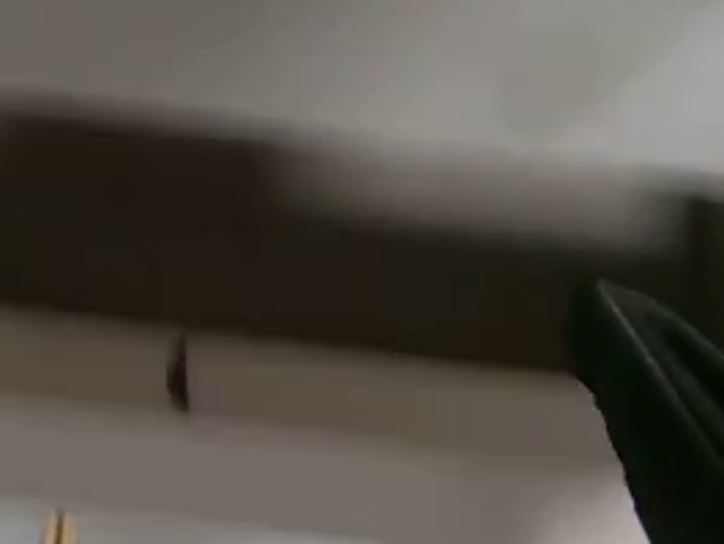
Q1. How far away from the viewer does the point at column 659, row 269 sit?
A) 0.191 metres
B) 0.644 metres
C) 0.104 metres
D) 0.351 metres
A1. D

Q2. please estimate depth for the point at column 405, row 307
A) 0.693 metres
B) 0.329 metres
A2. B

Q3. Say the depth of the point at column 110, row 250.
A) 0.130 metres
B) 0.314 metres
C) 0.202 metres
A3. B

